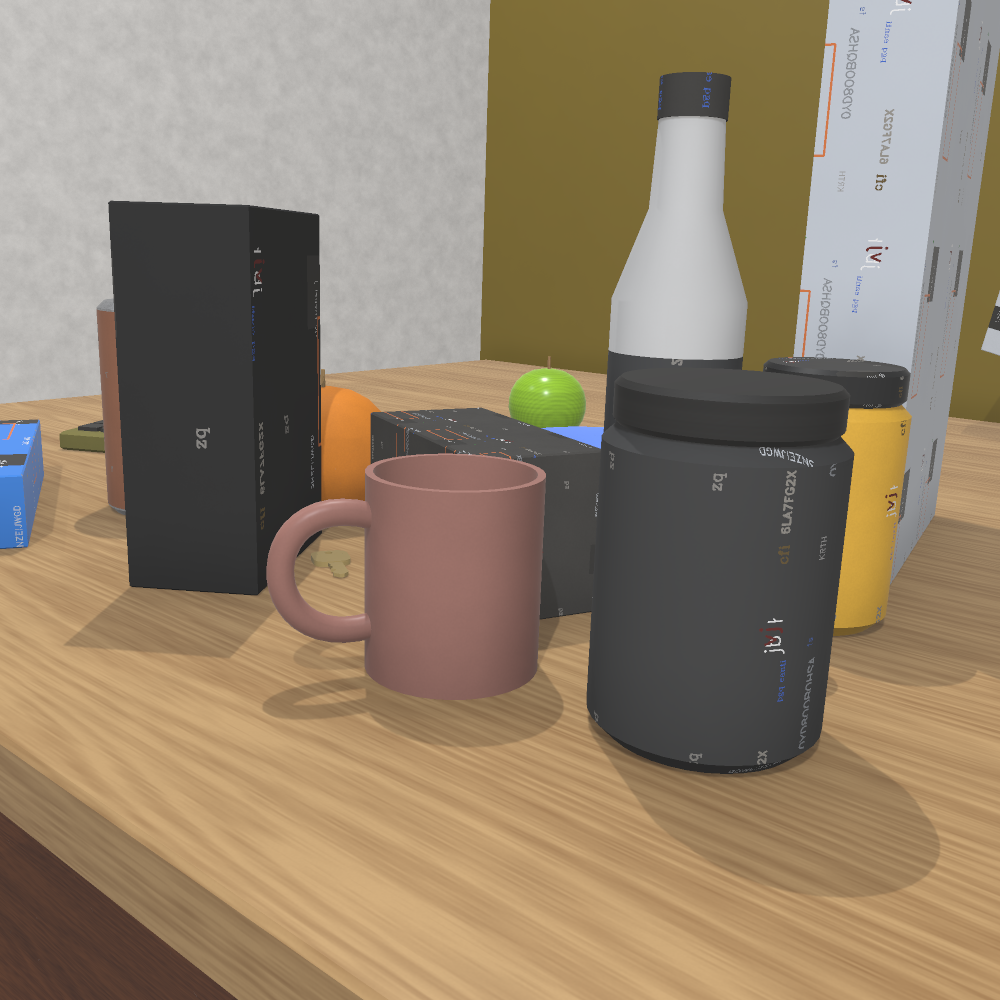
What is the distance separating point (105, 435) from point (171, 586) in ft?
0.527

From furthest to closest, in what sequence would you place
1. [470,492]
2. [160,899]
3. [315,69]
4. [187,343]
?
[315,69]
[187,343]
[470,492]
[160,899]

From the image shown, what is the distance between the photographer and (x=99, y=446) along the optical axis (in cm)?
76.1

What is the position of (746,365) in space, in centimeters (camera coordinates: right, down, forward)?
(29.6, -16.1, 122.9)

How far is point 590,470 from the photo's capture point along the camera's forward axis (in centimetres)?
44.4

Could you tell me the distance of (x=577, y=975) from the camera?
230 millimetres

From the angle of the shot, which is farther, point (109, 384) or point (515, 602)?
point (109, 384)

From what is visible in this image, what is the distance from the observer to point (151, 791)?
0.300 meters

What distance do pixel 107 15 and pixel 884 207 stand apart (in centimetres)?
369.2

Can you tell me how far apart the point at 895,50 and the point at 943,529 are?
0.978ft

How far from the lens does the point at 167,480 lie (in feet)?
1.506

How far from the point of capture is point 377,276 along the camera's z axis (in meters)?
4.292

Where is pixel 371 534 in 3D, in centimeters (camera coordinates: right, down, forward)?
(-4.7, 1.2, 37.1)

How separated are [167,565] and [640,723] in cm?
24.9

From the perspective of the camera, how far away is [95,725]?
13.36 inches

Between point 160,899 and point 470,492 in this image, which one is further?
point 470,492

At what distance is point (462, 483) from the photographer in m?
0.414
